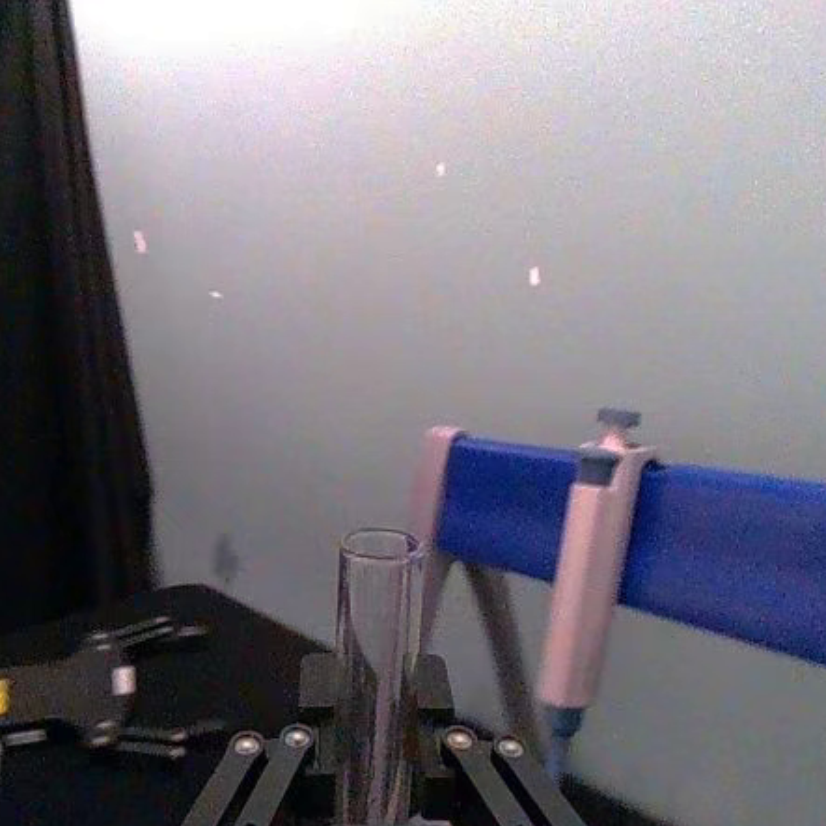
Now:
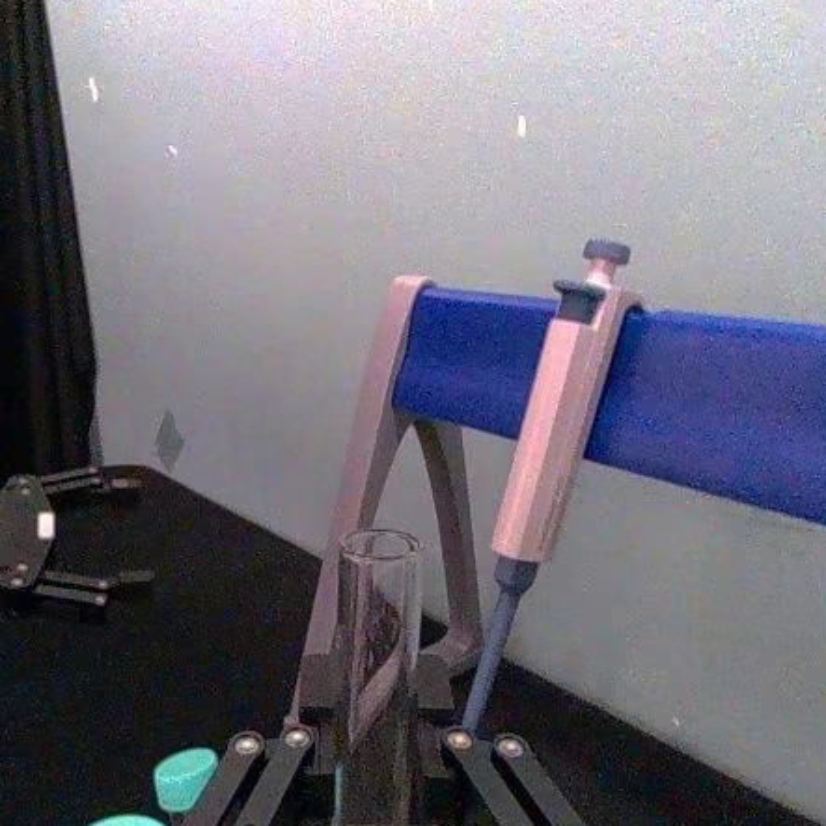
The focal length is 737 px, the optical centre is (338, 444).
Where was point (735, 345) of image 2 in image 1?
[745, 502]
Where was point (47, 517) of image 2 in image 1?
[124, 672]
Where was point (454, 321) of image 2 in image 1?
[486, 471]
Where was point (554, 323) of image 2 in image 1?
[576, 487]
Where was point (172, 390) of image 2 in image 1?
[226, 513]
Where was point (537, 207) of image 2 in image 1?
[556, 348]
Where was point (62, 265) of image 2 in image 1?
[117, 399]
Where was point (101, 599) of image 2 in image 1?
[177, 751]
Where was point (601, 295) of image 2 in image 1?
[617, 460]
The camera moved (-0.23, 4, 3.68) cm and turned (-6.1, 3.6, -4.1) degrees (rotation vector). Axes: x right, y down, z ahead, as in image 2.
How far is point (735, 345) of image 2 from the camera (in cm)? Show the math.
Same point in image 1: (745, 502)
Lens distortion: small
Without the rotation = (745, 502) rotated by (6.1, -3.6, 4.1) degrees = (683, 449)
Parallax in y = 449 − 345 = 104 px
Pixels from centre = 449 − 444 = 5 px
Depth = (focal length × move down − pixels from centre × move ahead) / parallax = (737 × 4 − 5 × 3.68) / 104 = (2948 − 18.4) / 104 = 2929.6 / 104 = 28.2 cm
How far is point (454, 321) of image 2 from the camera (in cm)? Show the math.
Same point in image 1: (486, 471)
Lens distortion: small
Without the rotation = (486, 471) rotated by (6.1, -3.6, 4.1) degrees = (439, 401)
Parallax in y = 401 − 321 = 80 px
Pixels from centre = 401 − 444 = -43 px
Depth = (focal length × move down − pixels from centre × move ahead) / parallax = (737 × 4 − (-43) × 3.68) / 80 = (2948 − (-158.24)) / 80 = 3106.24 / 80 = 38.8 cm
